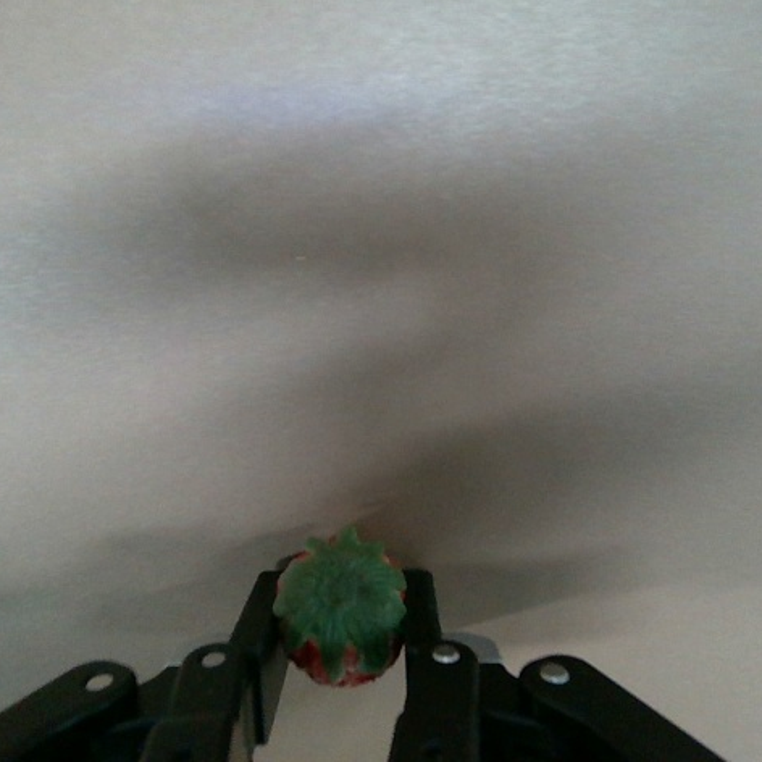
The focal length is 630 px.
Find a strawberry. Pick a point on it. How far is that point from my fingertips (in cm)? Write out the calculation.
Where the fingertips would meet: at (345, 604), depth: about 16.4 cm
Strawberry: at (338, 607), depth: about 13.0 cm
Forward = object depth - fingertip depth = 13.0 - 16.4 = -3.4 cm
Right of the fingertips: about 0.1 cm
Down from the fingertips: about -1.1 cm
Total distance = sqrt(forward^2 + right^2 + down^2) = sqrt((-3.4)^2 + 0.1^2 + (-1.1)^2) = 3.6 cm
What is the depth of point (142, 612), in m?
0.161
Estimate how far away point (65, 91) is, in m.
0.121
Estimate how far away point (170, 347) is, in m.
0.137
